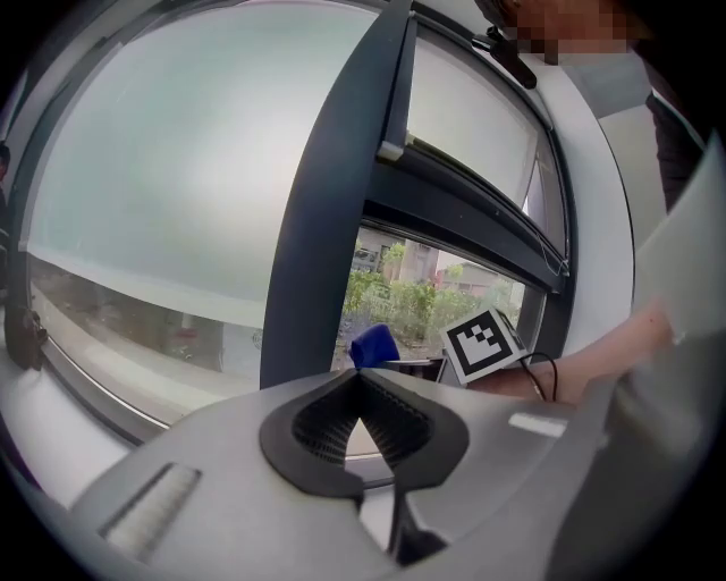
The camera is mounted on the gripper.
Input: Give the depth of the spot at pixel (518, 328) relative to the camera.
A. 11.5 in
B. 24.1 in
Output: B
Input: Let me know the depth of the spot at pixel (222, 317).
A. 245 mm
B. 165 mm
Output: A
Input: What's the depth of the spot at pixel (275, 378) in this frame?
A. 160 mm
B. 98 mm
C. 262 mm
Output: A
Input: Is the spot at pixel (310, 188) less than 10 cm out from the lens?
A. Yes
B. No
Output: B
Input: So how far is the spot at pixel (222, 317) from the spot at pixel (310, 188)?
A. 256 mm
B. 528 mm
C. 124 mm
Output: A
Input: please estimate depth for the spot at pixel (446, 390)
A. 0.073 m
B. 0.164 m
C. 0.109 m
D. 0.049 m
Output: A
